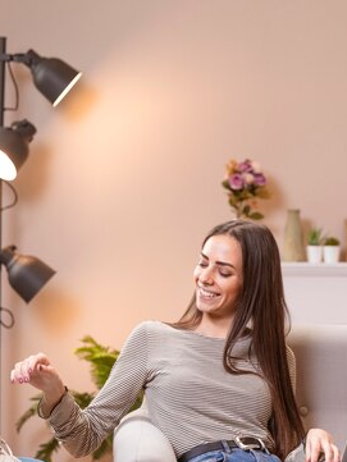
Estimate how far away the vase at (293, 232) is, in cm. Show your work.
Edges: (293, 208), (293, 262)
Actual size ≈ 21.5 cm
Size in pixels = 262 − 208 = 54 px
Focal length ≈ 1060 px
Distance = focal length × actual size ÷ size in pixels = 1060 × 21.5 ÷ 54 = 422.0 cm
